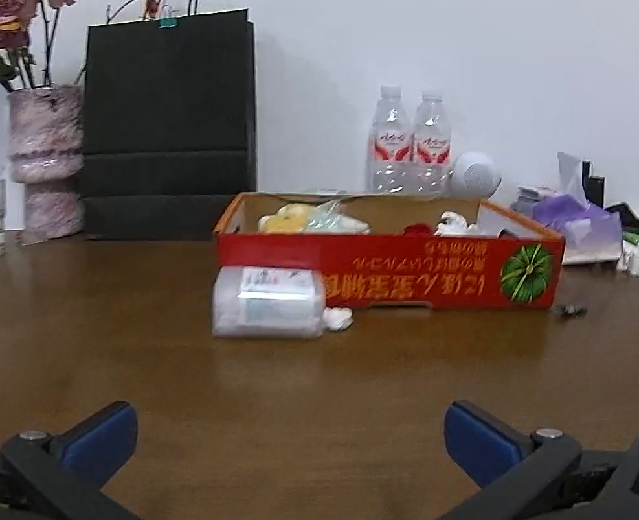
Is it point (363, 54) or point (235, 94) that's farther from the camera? Point (363, 54)
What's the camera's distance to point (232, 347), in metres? 0.359 m
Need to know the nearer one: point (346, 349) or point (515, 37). Point (346, 349)
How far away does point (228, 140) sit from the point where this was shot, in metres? 0.651 m
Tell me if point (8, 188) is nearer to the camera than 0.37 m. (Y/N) N
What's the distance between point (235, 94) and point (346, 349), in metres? 0.424 m
